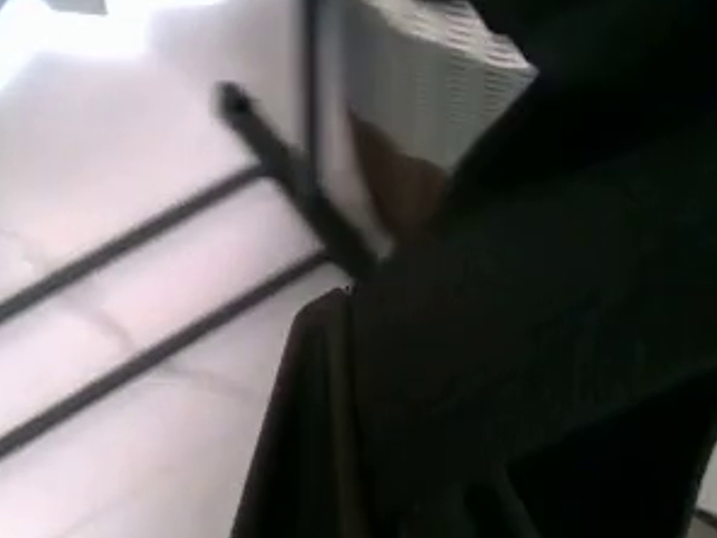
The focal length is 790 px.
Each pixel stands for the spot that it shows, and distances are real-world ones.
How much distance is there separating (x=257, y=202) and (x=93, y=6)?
0.379 m

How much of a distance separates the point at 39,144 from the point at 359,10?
1.570 feet

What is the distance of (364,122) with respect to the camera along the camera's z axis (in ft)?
2.554

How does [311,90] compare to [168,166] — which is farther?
[168,166]

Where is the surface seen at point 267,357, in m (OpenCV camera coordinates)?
(-0.096, 0.094, 0.822)

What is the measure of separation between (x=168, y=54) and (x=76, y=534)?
23.98 inches

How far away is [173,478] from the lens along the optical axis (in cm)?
75.2

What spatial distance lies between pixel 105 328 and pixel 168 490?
19.4 centimetres

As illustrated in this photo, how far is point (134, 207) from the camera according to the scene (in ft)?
2.976

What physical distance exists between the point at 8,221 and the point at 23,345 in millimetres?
162

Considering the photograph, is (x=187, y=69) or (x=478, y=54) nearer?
(x=478, y=54)

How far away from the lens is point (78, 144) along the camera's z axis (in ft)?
3.099

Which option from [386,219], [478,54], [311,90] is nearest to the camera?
[478,54]

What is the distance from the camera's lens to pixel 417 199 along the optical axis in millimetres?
795

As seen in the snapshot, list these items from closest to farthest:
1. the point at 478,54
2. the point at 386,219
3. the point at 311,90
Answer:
the point at 478,54 → the point at 311,90 → the point at 386,219

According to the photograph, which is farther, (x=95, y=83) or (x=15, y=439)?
(x=95, y=83)

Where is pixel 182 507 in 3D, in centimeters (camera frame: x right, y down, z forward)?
(-17.0, 23.1, 73.8)

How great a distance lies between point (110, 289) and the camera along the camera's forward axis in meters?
0.850

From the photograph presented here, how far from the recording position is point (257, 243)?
0.894 meters

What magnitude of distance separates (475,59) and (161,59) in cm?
53.8

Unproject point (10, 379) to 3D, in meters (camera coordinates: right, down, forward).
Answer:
(-0.362, 0.115, 0.789)

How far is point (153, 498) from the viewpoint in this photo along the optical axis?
2.427ft

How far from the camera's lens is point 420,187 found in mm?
775
